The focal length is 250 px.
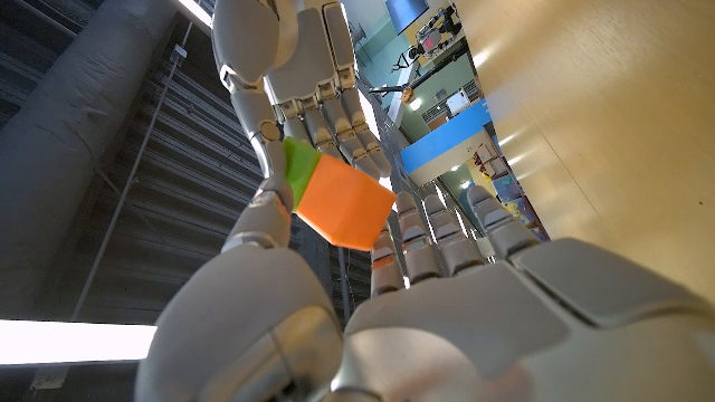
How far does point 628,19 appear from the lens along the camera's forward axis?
0.719 feet

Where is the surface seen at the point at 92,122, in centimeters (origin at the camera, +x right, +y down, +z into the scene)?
(-196.5, -62.0, 182.3)

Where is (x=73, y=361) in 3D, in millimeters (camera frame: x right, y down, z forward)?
(-1091, 517, 945)

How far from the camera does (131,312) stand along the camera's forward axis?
2077 millimetres

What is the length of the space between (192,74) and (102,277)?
2684 millimetres

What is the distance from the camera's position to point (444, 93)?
6130 millimetres

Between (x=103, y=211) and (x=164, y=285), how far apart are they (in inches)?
29.65

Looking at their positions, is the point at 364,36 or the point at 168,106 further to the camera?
the point at 364,36

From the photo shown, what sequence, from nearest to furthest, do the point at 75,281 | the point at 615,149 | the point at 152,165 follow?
the point at 615,149 < the point at 75,281 < the point at 152,165

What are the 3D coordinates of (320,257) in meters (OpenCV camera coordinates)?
(-0.557, 0.573, 3.544)

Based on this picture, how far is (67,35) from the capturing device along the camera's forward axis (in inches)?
87.58

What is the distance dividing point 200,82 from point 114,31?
1401 mm

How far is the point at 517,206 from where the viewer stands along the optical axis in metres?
4.53

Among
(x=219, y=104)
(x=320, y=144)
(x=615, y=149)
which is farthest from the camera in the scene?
(x=219, y=104)

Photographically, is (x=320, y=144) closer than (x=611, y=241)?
Yes

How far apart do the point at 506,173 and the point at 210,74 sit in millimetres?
5491

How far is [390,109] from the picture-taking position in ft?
21.18

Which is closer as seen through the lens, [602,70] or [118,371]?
[602,70]

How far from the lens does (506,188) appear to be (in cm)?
467.5

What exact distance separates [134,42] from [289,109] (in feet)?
10.25

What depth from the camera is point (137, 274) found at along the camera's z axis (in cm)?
221.5

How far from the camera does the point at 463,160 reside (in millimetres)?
6017

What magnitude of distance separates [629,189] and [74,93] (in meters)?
2.94
